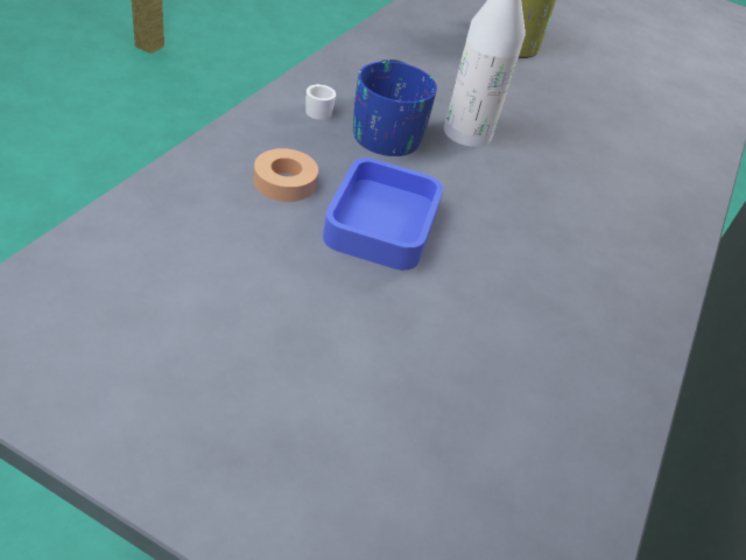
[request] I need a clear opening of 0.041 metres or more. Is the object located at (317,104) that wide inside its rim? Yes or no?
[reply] No.
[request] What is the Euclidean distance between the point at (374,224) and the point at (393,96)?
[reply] 0.211 metres.
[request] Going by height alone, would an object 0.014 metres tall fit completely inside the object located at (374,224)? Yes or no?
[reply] Yes.
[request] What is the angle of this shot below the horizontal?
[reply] 44°.
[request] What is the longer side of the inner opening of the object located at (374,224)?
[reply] 0.108 metres.
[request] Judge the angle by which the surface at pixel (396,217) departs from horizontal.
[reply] 0°.
